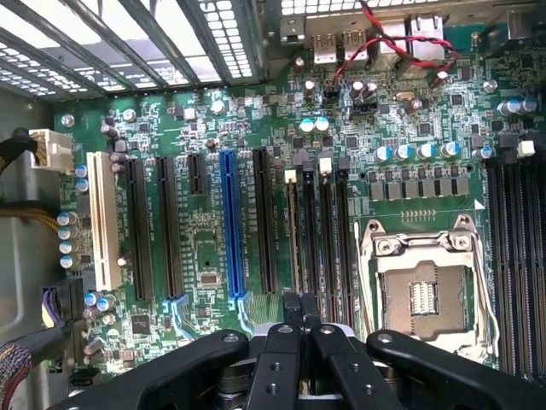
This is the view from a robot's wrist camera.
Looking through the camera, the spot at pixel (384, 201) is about 20.9 centimeters away.
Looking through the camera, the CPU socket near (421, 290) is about 20.7 centimeters away.
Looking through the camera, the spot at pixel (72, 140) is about 21.8 centimeters away.
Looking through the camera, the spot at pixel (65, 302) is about 20.0 centimeters away.
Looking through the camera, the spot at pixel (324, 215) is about 20.8 centimeters away.
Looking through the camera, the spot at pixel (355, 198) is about 21.1 centimeters away.
